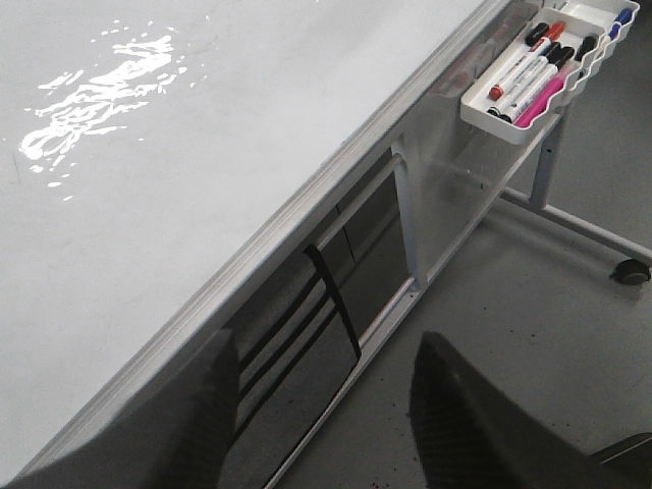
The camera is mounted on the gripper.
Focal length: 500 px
1. Give me the depth of point [351, 323]. Measure in centimeters. Leave out the unit.
60.2
2. depth from camera for point [605, 255]
Measure in centimeters. Leave out the unit.
118.6
3. If you measured straight from point [546, 321] to point [92, 400] with a ruler, what would you get in centimeters? Leave out the unit.
103.8
4. Depth to point [536, 102], please. Measure in centimeters. Leave out the unit.
56.8
